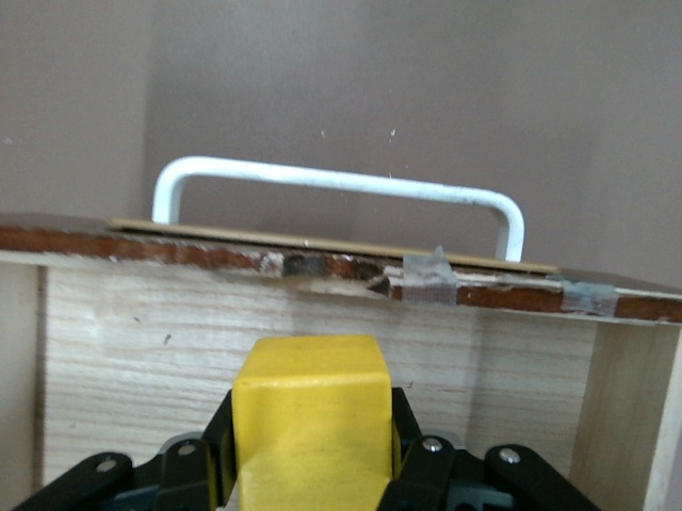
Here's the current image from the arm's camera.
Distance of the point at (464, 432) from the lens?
0.231m
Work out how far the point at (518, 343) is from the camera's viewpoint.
0.225m
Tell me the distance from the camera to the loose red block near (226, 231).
Can't see any loose red block
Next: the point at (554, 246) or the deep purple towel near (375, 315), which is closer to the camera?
No deep purple towel in view
